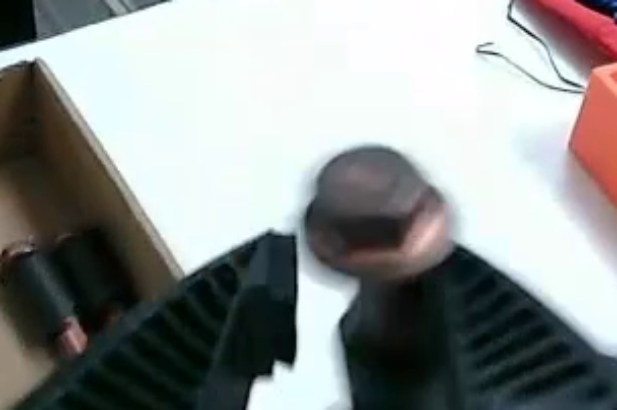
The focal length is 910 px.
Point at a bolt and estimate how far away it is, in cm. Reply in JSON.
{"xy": [378, 208], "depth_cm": 12.0}
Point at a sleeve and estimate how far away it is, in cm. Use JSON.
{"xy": [398, 398], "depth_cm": 13.7}
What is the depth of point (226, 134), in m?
0.443
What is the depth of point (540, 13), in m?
0.537
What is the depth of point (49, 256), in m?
0.363
